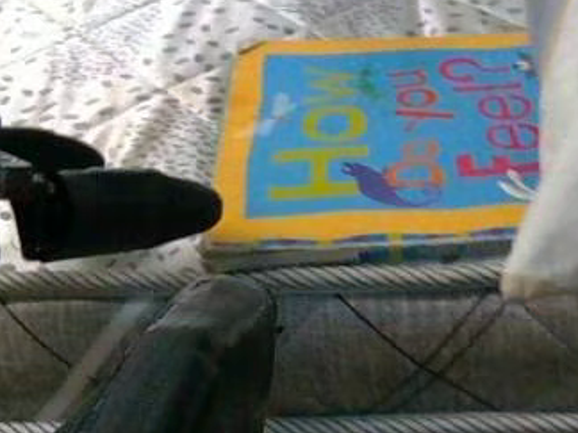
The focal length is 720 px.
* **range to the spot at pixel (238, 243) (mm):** 313
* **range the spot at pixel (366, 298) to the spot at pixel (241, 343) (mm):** 220
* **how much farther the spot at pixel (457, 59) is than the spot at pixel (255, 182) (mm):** 61
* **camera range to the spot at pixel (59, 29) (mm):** 494
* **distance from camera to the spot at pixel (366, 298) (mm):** 297
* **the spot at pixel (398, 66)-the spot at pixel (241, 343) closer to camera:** spot at pixel (241, 343)
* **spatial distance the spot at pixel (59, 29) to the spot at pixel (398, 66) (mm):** 226
